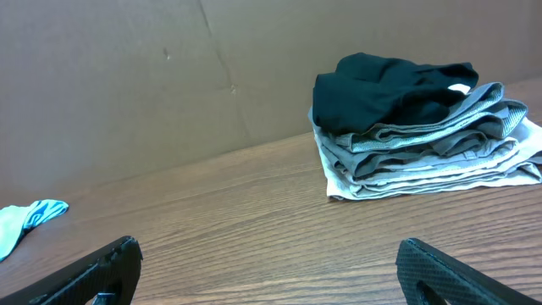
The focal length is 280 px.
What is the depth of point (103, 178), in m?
0.698
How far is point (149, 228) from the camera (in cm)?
46.7
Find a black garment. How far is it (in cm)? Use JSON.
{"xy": [378, 90], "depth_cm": 35.5}
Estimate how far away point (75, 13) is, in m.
0.514
